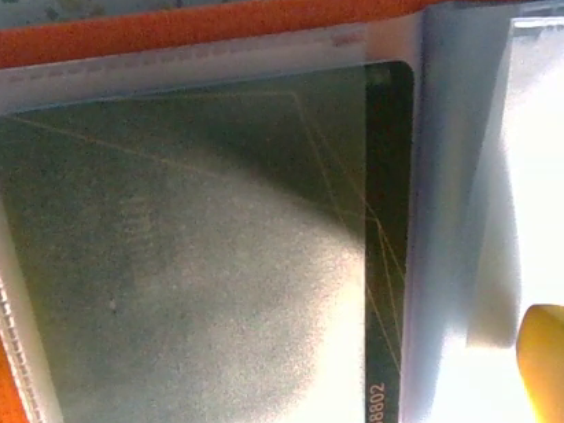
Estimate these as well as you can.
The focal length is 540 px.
Input: Up or down from the gripper's aim in the wrist cam: how far to the dark card at 192,258?
Options: 21 millimetres up | 21 millimetres down
Output: 21 millimetres up
Input: How far across, left or right, is the dark card at 192,258 from the jaws? In millimeters, please. No need to be exact.
Output: 11 millimetres left
Input: Please report the distance between the lens and the dark card at 192,258.
Options: 132 millimetres | 79 millimetres | 47 millimetres | 222 millimetres
Output: 79 millimetres
